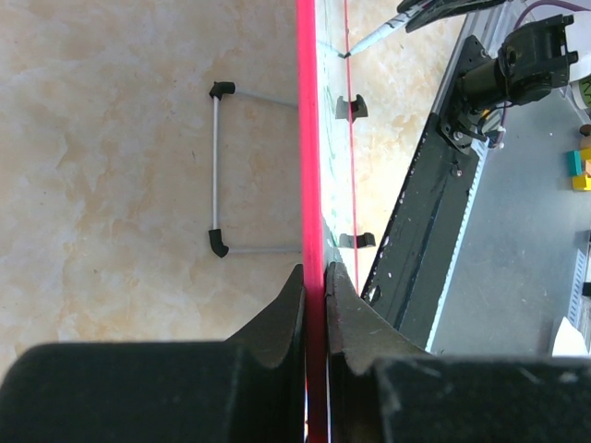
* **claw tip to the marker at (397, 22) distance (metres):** 0.26
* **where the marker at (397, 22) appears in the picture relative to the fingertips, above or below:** above
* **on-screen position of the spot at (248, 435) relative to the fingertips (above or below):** below
